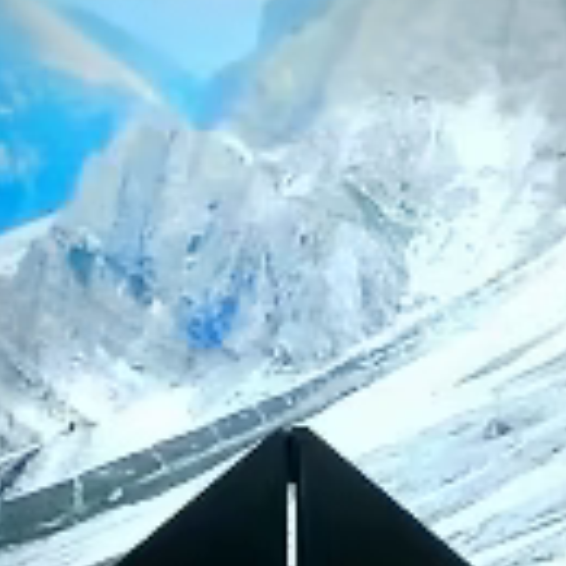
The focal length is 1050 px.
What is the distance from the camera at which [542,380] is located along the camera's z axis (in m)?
0.363

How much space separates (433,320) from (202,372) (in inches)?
3.33

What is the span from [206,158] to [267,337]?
73mm

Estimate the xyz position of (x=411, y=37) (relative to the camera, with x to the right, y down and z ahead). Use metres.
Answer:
(0.049, -0.093, 0.397)

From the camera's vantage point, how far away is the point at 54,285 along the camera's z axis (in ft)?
1.285

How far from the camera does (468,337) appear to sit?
36.9 cm

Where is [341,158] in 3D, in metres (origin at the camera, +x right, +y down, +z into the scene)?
(0.022, -0.046, 0.390)

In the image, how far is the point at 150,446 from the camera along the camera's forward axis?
1.226 feet

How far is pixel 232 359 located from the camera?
0.377 meters

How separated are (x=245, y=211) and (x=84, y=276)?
0.065 m

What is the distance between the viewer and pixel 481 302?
371mm

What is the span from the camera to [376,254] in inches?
14.94

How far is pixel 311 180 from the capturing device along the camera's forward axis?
38.9 cm

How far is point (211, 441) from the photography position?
14.65 inches

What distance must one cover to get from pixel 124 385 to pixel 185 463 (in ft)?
0.120

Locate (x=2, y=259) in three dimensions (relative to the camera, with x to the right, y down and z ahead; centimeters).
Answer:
(-10.7, -0.9, 39.7)

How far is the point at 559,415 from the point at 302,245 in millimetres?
108

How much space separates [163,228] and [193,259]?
1.7 centimetres
